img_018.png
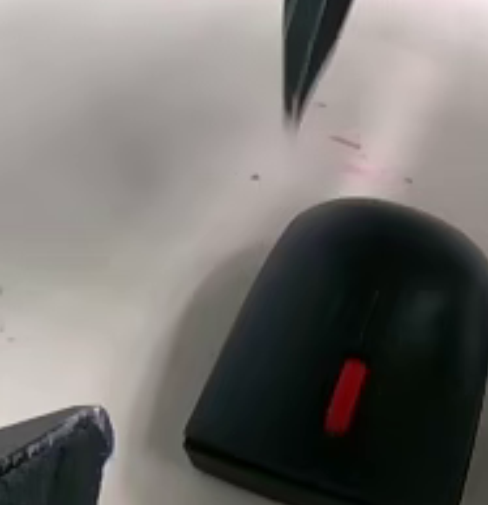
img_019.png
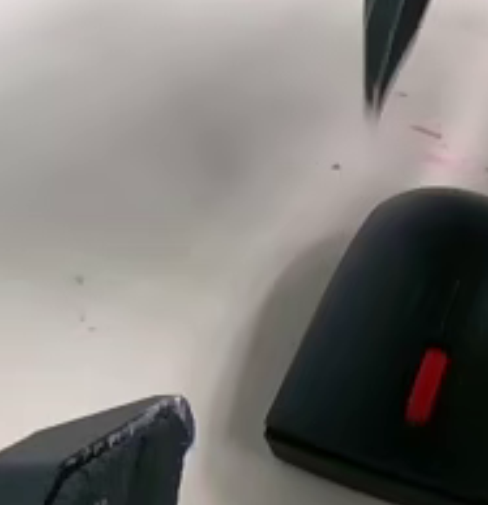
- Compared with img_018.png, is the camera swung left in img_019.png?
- Yes
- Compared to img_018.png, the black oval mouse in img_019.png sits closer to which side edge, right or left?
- Right
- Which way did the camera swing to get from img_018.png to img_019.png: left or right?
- Left
